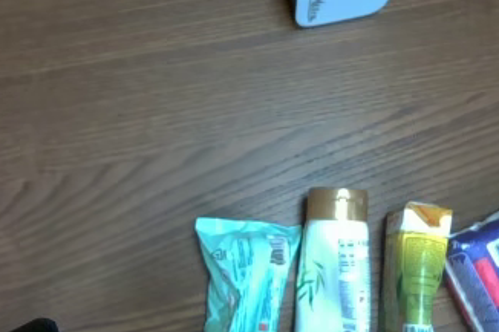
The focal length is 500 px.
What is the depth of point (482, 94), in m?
0.47
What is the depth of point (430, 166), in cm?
45.0
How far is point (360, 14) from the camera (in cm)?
46.0
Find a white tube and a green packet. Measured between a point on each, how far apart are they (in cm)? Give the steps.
White tube: pixel (335, 263), depth ~ 37.4 cm
Green packet: pixel (247, 247), depth ~ 38.4 cm
Offset in the image plane ~ 6.9 cm
Depth offset = 38.4 - 37.4 = 1.0 cm
Total distance = sqrt(offset in the image plane**2 + depth offset**2) = sqrt(6.9**2 + 1.0**2) = 7.0 cm
